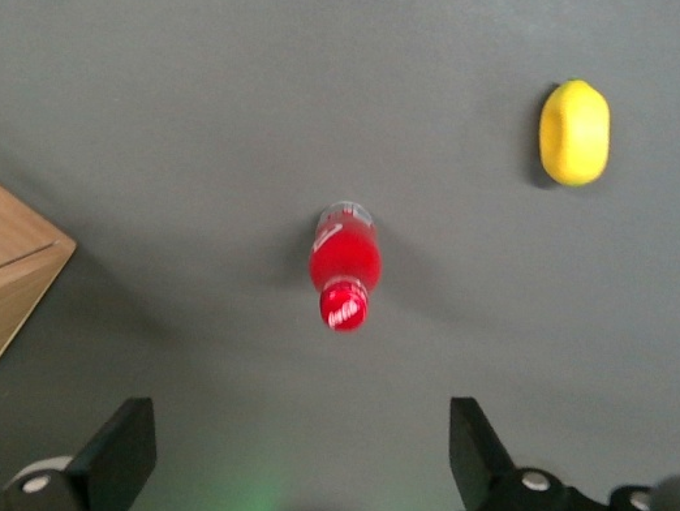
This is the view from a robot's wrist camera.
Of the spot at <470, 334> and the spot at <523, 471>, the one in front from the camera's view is the spot at <523, 471>.
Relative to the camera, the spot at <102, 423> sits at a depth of 52 centimetres.
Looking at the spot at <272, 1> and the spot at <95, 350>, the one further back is the spot at <95, 350>.
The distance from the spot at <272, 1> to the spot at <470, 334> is 35 centimetres.
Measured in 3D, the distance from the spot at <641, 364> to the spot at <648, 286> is 8 centimetres.
